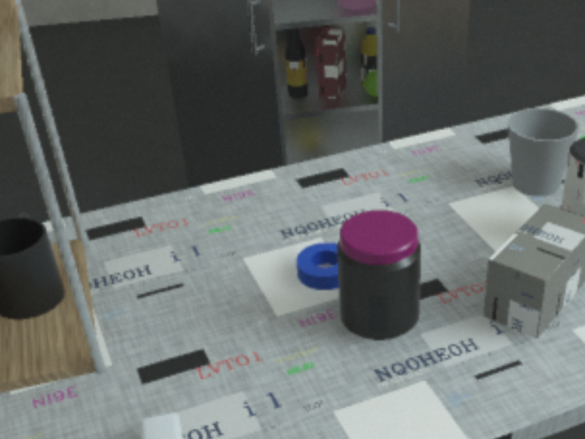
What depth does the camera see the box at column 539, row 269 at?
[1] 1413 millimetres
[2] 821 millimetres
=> [2]
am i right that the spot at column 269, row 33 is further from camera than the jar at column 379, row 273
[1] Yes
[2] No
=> [1]
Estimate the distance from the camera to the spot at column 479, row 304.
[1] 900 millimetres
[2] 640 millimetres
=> [1]
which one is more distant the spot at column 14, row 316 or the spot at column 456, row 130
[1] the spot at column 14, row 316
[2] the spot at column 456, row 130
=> [2]
